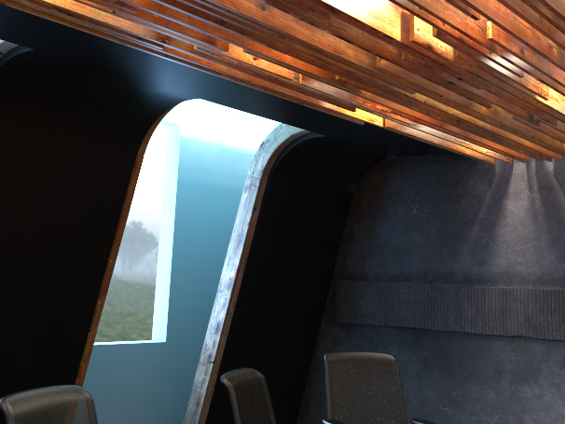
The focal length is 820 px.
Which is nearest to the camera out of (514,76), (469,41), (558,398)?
(469,41)

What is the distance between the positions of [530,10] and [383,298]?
549cm

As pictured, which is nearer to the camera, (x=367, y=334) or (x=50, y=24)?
(x=50, y=24)

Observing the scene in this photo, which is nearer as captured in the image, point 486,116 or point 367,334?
point 486,116

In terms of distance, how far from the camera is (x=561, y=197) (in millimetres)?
7841

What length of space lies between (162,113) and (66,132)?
81 cm

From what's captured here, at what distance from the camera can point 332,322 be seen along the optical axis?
924 centimetres

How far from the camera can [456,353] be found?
8362 millimetres

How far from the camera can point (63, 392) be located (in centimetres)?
361

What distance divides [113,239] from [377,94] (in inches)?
101

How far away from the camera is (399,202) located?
886cm

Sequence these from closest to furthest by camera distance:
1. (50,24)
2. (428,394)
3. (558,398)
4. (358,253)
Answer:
(50,24), (558,398), (428,394), (358,253)

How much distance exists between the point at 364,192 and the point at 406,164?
59cm

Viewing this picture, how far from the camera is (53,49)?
4970mm

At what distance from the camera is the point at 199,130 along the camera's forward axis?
353 inches

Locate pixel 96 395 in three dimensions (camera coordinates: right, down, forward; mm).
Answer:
(-1704, 1654, 7819)

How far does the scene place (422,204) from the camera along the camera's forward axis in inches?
342

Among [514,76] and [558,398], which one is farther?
[558,398]

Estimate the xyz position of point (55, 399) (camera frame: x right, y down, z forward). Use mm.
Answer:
(-934, 758, 3511)

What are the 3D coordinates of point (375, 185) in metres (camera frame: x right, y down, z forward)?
(1.02, -0.29, 9.06)

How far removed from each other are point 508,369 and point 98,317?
152 inches

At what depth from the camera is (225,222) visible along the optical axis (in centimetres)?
930

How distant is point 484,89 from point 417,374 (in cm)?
428
